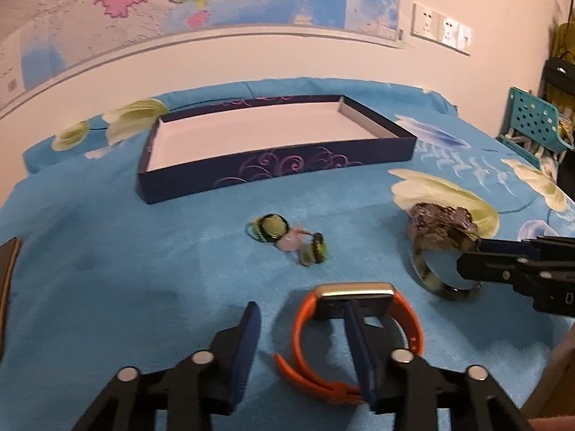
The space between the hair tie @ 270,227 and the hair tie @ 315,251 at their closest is 1.8 centimetres.
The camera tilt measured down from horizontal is 40 degrees.
